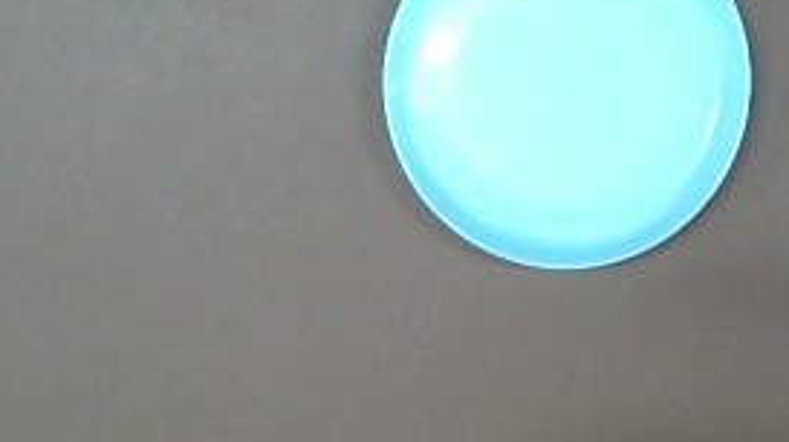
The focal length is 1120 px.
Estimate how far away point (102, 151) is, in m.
0.592
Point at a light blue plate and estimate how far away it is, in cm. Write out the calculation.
Location: (570, 73)
Endpoints: (385, 82), (749, 82)
Size in the image = 749 - 385 = 364 px
Physical size ≈ 18.6 cm
Distance = focal length * physical size / size in the image = 1120 * 18.6 / 364 = 57.2 cm
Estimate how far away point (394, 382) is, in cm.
61.5
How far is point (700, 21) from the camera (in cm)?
56.9
